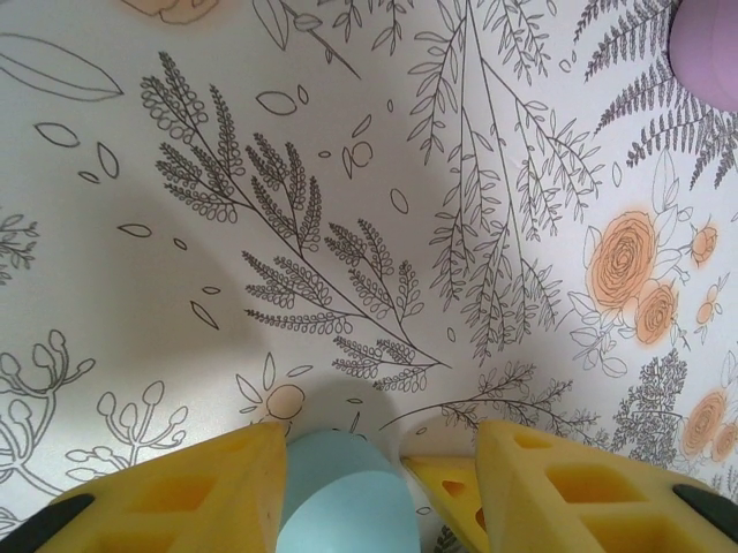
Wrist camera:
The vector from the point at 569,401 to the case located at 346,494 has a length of 12 centimeters.
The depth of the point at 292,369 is 12 centimeters.
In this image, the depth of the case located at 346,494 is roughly 11 centimeters.
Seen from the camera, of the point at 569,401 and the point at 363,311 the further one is the point at 569,401.
